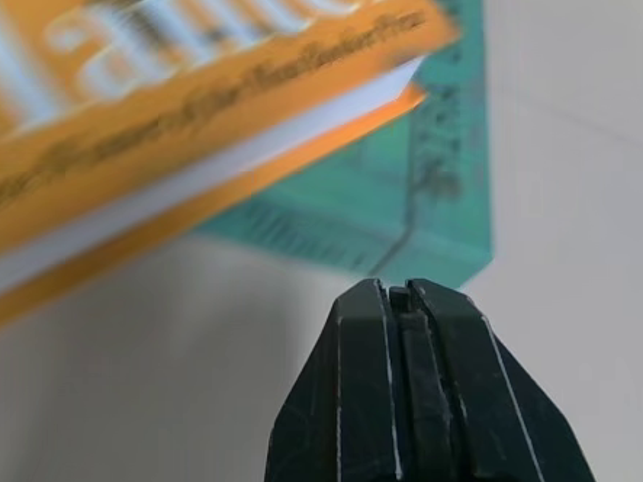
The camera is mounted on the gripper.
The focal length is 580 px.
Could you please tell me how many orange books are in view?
There is one orange book in view.
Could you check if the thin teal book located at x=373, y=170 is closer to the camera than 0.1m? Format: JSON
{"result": false}
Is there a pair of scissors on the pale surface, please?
No, there are no scissors to be seen on the pale surface.
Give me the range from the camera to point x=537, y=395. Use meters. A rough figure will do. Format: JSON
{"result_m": 0.07}
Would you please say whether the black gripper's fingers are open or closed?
The gripper's fingers look closed, with their tips together.
